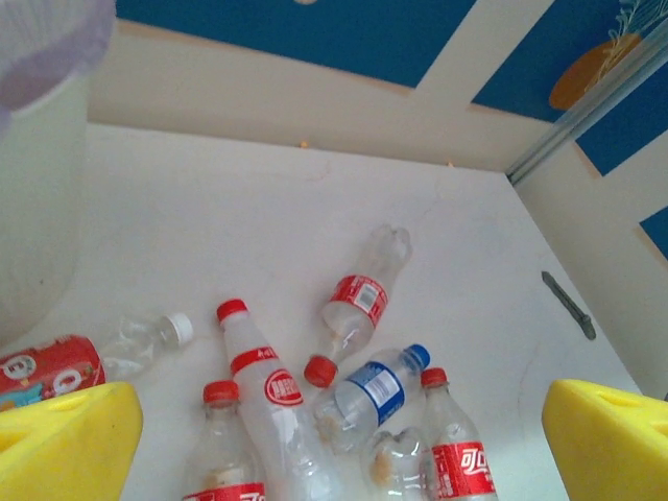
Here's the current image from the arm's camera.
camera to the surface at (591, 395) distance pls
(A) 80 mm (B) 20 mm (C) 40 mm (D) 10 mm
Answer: (A)
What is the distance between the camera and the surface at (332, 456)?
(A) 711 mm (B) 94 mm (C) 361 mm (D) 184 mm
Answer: (C)
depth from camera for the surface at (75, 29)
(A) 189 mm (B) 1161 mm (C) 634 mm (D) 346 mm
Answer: (A)
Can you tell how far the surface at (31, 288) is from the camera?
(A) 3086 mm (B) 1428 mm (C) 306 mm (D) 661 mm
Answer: (C)
